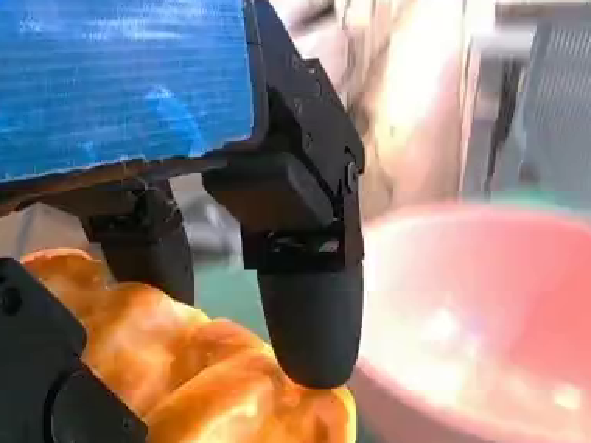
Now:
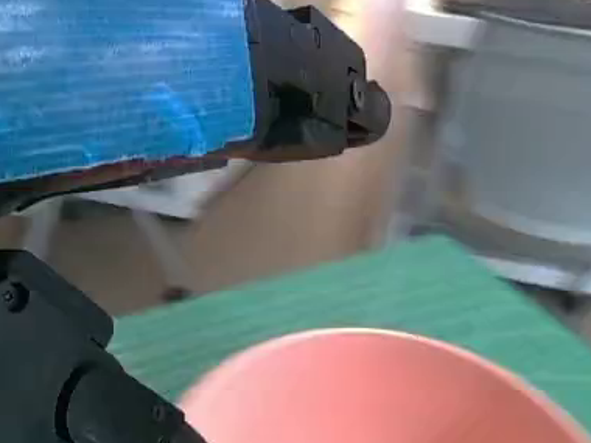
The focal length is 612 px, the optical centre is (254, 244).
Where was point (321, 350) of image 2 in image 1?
[442, 233]
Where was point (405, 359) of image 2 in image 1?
[516, 238]
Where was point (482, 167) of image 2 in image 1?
[555, 165]
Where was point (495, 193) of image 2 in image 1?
[570, 190]
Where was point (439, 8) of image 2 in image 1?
[499, 21]
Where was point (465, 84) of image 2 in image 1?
[531, 87]
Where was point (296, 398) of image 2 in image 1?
[423, 275]
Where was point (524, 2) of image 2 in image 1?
[582, 8]
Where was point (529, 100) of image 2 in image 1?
out of view
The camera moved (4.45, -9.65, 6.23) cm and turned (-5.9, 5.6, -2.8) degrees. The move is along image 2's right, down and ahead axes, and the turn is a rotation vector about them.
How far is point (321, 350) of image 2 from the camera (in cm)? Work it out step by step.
Same point in image 1: (442, 233)
Lens distortion: small
With the camera's turn undone = (442, 233) rotated by (5.9, -5.6, 2.8) degrees = (381, 178)
Shift in y = 178 - 350 = -172 px
Pixels from centre = 178 - 244 = -66 px
Depth = (focal length * move down - pixels from centre * move ahead) / shift = (612 * (-9.65) - (-66) * 6.23) / (-172) = (-5905.8 - (-411.18)) / (-172) = -5494.62 / (-172) = 31.9 cm
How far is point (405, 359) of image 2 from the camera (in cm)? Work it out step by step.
Same point in image 1: (516, 238)
Lens distortion: small
With the camera's turn undone = (516, 238) rotated by (5.9, -5.6, 2.8) degrees = (450, 187)
Shift in y = 187 - 359 = -172 px
Pixels from centre = 187 - 244 = -57 px
Depth = (focal length * move down - pixels from centre * move ahead) / shift = (612 * (-9.65) - (-57) * 6.23) / (-172) = (-5905.8 - (-355.11)) / (-172) = -5550.69 / (-172) = 32.3 cm
